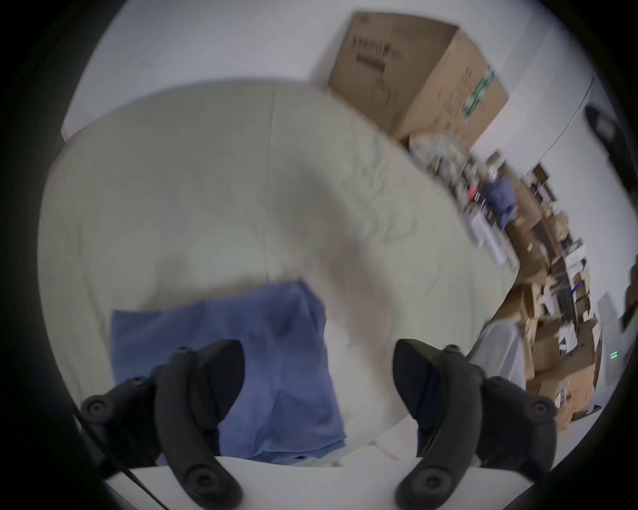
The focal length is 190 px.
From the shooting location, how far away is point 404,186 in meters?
0.386

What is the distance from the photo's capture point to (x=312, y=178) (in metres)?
0.301

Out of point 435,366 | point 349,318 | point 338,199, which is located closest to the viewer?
point 435,366

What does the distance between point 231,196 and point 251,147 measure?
0.131 meters

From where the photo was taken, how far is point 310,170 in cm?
30.8

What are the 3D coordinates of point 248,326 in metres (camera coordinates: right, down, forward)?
(-0.069, 0.068, 0.166)

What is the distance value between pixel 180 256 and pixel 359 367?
9.67 inches

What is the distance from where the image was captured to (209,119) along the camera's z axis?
0.312 metres

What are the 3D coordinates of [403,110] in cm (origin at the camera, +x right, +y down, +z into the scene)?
(26.6, -45.7, 43.8)

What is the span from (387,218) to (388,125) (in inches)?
17.23

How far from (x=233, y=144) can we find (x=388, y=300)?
375mm

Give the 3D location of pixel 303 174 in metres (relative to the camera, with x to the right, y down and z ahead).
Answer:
(-0.027, -0.138, 0.299)

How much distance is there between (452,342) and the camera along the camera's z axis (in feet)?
0.790

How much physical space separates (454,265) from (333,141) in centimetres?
38.0

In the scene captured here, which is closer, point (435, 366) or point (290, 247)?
point (435, 366)

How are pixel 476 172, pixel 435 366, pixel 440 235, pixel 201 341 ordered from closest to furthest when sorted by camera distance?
pixel 435 366
pixel 201 341
pixel 440 235
pixel 476 172

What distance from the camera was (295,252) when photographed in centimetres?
23.2

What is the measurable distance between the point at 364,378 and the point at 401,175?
0.431 metres

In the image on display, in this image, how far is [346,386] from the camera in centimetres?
17.6

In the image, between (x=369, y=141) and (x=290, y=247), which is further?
(x=369, y=141)

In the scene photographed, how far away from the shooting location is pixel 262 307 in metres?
0.180

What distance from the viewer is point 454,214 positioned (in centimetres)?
42.4

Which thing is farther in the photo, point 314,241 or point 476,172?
point 476,172
